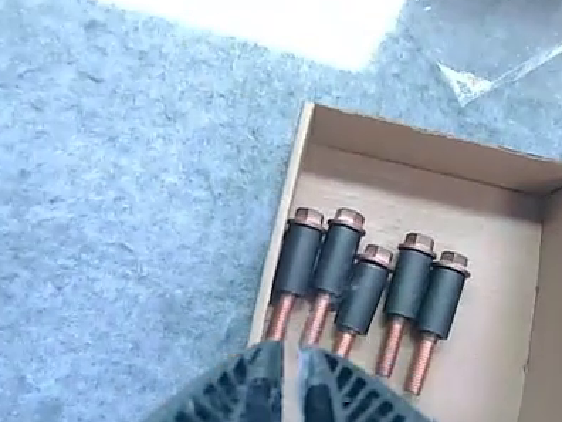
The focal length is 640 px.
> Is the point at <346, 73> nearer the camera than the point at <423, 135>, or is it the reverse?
the point at <423, 135>
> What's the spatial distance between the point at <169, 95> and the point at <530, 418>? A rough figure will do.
10 inches
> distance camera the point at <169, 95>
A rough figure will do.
14 inches
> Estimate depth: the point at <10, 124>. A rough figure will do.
13 inches
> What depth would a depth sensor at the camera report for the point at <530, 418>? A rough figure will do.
12 inches
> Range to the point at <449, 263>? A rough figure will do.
13 inches
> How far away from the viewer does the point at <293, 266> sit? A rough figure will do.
12 inches
